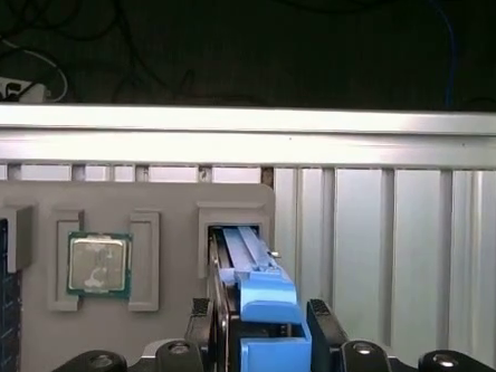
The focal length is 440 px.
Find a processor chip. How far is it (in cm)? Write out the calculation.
Location: (98, 257)
Edge pixels: (97, 295), (100, 235)
Size in pixels = sqrt((100 - 97)**2 + (295 - 235)**2) = 60 px
Real size ~ 3.6 cm
Distance from the camera = focal length * real size / size in pixels = 440 * 3.6 / 60 = 26.4 cm
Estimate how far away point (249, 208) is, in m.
0.270
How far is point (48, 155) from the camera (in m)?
0.275
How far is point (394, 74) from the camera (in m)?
1.138
